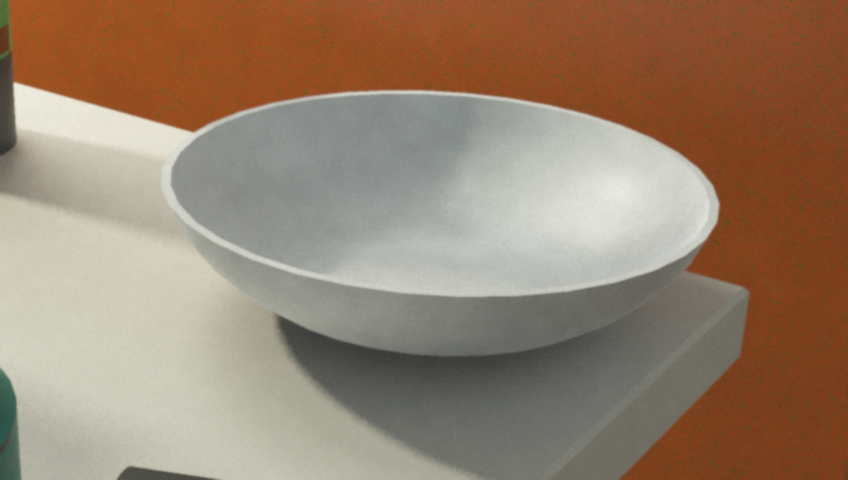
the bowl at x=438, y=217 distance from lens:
57.5cm
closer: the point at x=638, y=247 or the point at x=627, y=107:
The point at x=638, y=247
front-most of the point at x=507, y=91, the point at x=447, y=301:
The point at x=447, y=301
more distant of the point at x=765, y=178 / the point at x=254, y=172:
The point at x=765, y=178
